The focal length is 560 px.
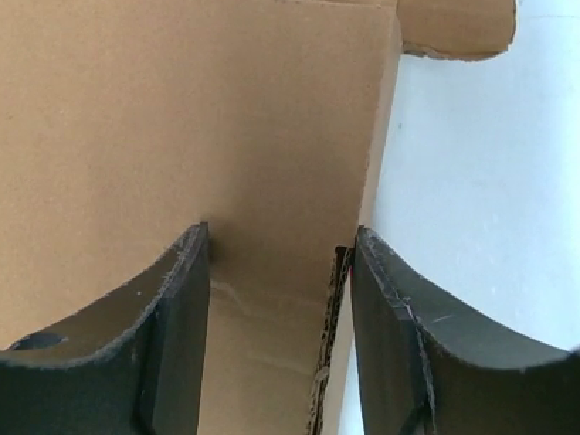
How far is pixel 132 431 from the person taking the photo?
55 millimetres

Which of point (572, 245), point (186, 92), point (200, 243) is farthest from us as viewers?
point (572, 245)

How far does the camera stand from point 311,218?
0.149 metres

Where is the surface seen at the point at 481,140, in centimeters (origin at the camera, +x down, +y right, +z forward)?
(-2.8, 7.0, 20.0)

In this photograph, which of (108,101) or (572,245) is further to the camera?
(572,245)

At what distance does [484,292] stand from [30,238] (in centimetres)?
15.3

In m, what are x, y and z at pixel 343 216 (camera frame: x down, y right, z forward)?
(-0.001, 0.014, 0.147)

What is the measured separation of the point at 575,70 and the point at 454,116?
0.045m

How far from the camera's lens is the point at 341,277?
107 millimetres

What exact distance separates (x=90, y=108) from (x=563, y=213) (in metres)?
0.162

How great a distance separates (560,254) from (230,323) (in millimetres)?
137

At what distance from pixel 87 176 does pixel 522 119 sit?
0.490 ft

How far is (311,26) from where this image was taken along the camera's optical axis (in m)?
0.147

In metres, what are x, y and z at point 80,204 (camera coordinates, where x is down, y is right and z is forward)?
(-0.004, -0.062, 0.163)

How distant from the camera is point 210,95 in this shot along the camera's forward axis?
0.153m

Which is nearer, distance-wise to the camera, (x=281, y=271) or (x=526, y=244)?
(x=281, y=271)

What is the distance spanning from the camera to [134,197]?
0.159 metres

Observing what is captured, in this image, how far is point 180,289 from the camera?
3.94 inches

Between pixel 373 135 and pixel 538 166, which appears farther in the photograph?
pixel 538 166

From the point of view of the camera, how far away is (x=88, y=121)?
0.162m

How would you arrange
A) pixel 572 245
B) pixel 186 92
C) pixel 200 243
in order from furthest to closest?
pixel 572 245 → pixel 186 92 → pixel 200 243

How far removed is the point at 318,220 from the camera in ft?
0.486

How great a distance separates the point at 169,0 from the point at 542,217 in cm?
14.5
